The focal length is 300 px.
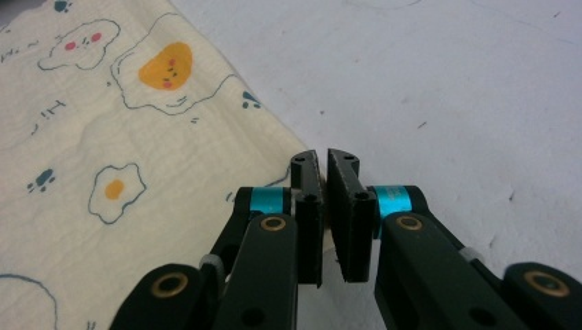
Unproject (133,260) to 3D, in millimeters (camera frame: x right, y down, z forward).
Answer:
(-66, 40, 125)

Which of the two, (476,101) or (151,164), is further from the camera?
(151,164)

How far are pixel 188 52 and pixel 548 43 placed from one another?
185mm

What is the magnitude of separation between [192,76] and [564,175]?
176 mm

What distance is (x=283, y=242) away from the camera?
0.063m

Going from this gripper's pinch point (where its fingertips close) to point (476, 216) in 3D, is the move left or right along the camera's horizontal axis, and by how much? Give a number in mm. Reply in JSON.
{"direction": "right", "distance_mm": 57}

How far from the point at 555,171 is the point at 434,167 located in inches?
1.58

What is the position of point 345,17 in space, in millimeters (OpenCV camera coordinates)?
(31, -84, 169)

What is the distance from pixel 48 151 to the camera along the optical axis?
169 mm

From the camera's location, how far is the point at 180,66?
0.178 meters

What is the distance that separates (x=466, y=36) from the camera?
144mm

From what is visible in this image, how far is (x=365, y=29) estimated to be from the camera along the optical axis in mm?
161

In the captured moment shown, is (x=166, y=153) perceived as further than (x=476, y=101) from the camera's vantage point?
Yes

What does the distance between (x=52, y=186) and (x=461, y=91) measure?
206 millimetres

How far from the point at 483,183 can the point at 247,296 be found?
101 millimetres

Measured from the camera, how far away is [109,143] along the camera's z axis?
0.161 m

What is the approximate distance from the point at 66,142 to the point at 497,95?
221 mm

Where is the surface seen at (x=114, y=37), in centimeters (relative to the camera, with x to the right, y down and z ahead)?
(-12.5, -9.0, 21.0)

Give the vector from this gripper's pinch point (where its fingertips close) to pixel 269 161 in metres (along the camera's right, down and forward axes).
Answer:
(-0.018, -0.008, 0.021)

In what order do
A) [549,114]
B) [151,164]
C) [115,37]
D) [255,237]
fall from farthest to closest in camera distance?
[115,37], [151,164], [549,114], [255,237]

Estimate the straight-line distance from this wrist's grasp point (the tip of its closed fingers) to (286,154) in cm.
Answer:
2.6

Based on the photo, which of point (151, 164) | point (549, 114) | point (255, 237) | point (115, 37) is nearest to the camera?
point (255, 237)

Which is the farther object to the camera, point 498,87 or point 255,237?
point 498,87

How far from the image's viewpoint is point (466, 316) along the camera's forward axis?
0.043 metres

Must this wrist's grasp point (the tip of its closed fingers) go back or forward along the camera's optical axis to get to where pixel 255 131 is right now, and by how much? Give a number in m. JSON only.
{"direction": "forward", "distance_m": 0.031}

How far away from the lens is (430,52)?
0.144 m

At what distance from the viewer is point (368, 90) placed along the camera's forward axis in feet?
0.463
